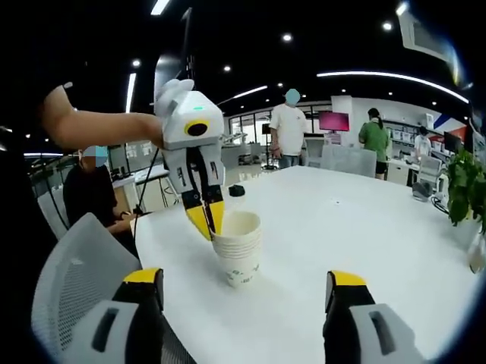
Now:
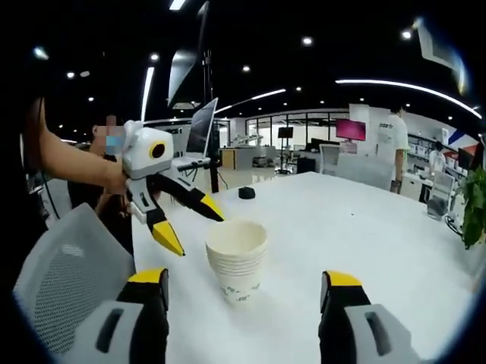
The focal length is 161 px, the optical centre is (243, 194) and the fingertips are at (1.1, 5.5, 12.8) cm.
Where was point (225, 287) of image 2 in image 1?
[231, 272]
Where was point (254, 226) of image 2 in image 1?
[249, 216]
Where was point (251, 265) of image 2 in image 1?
[250, 248]
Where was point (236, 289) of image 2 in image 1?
[240, 271]
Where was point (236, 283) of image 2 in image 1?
[239, 265]
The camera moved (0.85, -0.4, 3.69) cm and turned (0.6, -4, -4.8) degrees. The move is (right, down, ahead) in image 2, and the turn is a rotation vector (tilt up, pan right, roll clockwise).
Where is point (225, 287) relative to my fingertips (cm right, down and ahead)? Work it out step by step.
Match in image 1: (231, 272)
Lens distortion: too large to triangulate
Estimated depth ≈ 17.5 cm
Right of the camera ≈ -2.2 cm
Down from the camera ≈ 11.7 cm
From the fingertips = (right, down, depth) − fingertips = (-2.2, 11.7, 17.5) − (1.1, 5.5, 12.8) = (-3.3, 6.2, 4.7) cm
Between the fingers? no
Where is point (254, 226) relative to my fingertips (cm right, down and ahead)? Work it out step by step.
Match in image 1: (249, 216)
Lens distortion: small
Corrected for the turn = (249, 216) rotated by (-0.6, 4, 4.8) degrees = (258, 219)
Disparity in y = 219 − 226 = -7 px, too small to triangulate
Estimated depth ≈ 20.7 cm
Right of the camera = (x − centre x) × depth ÷ focal length = (254 − 243) × 20.7 ÷ 161 = 1.4 cm
Down from the camera = (y − centre y) × depth ÷ focal length = (226 − 194) × 20.7 ÷ 161 = 4.1 cm
From the fingertips = (right, down, depth) − fingertips = (1.4, 4.1, 20.7) − (1.1, 5.5, 12.8) = (0.3, -1.4, 7.9) cm
Between the fingers? no
